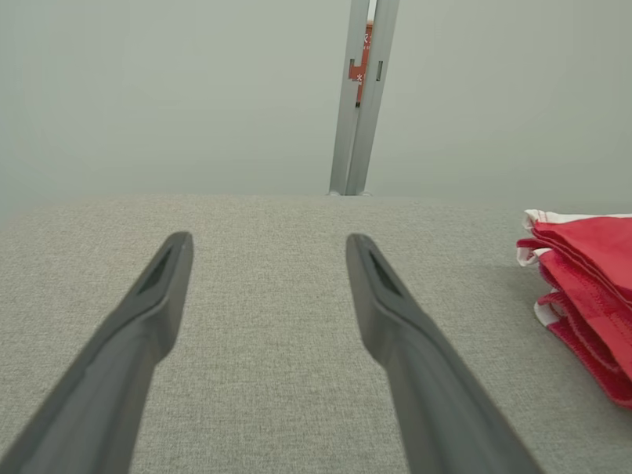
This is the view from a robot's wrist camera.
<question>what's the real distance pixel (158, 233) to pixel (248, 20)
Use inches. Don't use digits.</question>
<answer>eighteen inches</answer>
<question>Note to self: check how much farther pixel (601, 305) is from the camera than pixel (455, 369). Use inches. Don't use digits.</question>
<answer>eight inches</answer>
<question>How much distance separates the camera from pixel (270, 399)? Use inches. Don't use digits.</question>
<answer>nine inches</answer>
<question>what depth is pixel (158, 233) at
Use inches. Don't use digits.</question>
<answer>fifteen inches</answer>
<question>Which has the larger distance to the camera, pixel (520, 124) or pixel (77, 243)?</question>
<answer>pixel (520, 124)</answer>
